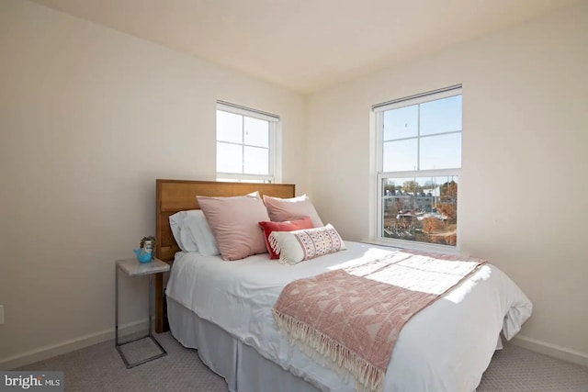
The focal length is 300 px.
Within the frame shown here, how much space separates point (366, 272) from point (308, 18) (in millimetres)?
1764

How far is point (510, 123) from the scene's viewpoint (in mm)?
2260

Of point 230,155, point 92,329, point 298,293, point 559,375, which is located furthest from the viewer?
point 230,155

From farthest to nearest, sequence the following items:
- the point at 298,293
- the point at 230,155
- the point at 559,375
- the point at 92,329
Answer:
the point at 230,155, the point at 92,329, the point at 559,375, the point at 298,293

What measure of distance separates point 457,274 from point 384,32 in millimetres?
1804

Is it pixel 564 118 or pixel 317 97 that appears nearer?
pixel 564 118

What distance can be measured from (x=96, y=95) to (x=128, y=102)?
0.21 metres

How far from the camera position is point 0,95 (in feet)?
6.10

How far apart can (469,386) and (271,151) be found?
2803 millimetres

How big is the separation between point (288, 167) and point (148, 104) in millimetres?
1612

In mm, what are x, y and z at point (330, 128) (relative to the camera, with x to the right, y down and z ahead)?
(418, -772, 3467)

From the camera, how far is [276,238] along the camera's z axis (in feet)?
6.97

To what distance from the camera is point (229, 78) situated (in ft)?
9.74

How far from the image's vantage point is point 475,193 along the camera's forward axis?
8.00 ft

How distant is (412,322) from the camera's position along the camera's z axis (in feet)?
3.74

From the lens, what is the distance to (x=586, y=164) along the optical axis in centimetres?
198

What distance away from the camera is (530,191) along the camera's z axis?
218 cm

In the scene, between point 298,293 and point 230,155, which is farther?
point 230,155

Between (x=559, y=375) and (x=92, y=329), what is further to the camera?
(x=92, y=329)

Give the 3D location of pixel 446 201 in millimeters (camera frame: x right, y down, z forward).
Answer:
(1367, 49, 2691)

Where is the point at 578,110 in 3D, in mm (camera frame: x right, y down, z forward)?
(1896, -570, 2008)

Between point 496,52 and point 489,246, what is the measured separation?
4.92 ft

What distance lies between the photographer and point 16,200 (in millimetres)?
1923
